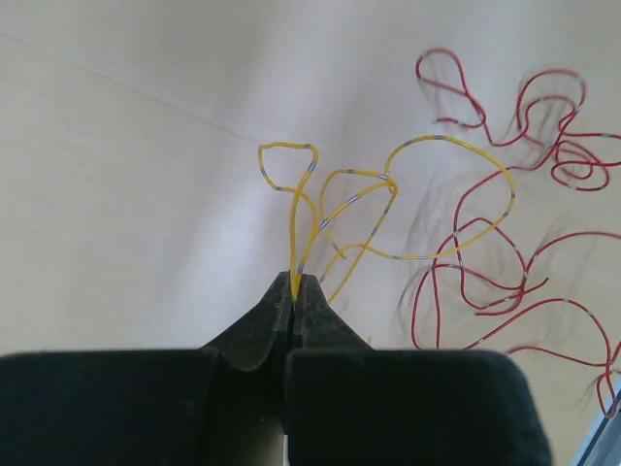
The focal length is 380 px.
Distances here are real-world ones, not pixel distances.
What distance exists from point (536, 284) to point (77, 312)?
0.890 feet

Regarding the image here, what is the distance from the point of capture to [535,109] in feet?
0.685

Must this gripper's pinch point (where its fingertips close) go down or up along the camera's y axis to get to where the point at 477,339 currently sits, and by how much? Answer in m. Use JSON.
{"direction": "down", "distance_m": 0.045}

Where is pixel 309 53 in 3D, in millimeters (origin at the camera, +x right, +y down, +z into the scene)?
(-2, -99, 202)

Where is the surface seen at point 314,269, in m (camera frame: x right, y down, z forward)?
(0.001, 0.018, 0.220)

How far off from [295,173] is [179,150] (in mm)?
65

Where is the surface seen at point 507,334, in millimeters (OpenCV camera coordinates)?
(118, 58, 229)

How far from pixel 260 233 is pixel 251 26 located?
0.110 m

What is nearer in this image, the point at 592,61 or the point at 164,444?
the point at 164,444

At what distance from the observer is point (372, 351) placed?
3.4 centimetres

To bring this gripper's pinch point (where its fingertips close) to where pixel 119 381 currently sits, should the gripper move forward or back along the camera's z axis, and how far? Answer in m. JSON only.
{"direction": "back", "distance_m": 0.117}

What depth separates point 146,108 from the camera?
204mm

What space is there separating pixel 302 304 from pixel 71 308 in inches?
7.08

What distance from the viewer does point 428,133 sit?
210 mm

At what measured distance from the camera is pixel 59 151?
0.206m

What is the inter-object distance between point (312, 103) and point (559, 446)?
0.861ft

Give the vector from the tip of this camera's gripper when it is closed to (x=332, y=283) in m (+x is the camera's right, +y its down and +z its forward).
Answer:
(0.017, 0.010, 0.072)

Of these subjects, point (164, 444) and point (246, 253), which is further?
point (246, 253)

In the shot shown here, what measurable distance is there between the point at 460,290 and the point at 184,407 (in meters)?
0.216

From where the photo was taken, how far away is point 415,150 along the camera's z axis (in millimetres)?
211

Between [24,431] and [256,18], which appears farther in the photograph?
[256,18]

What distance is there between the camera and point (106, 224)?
8.39 inches

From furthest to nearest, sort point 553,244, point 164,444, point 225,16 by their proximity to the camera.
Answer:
point 553,244, point 225,16, point 164,444

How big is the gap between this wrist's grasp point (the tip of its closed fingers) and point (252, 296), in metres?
0.080

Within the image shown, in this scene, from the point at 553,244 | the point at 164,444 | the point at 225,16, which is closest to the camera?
the point at 164,444

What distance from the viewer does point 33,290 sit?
0.714ft

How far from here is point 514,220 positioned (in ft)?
0.716
